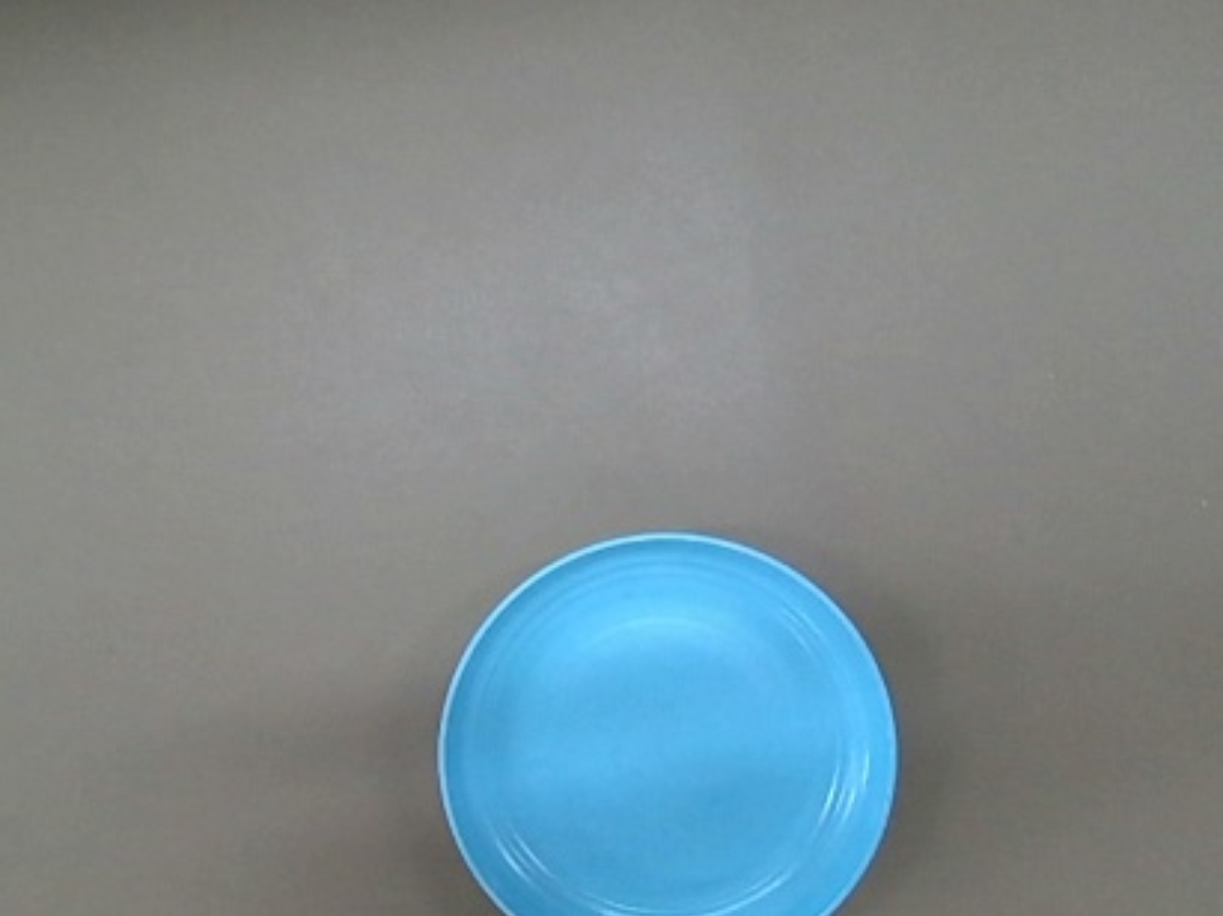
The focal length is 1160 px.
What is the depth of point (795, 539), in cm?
51.3
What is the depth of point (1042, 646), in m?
0.511
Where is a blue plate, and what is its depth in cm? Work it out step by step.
Pixel: (671, 736)
Endpoints: (441, 756), (894, 756)
Apparent size = 894 - 441 = 453 px
Physical size ≈ 19.6 cm
Distance = focal length · physical size / apparent size = 1160 · 19.6 / 453 = 50.2 cm
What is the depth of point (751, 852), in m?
0.517
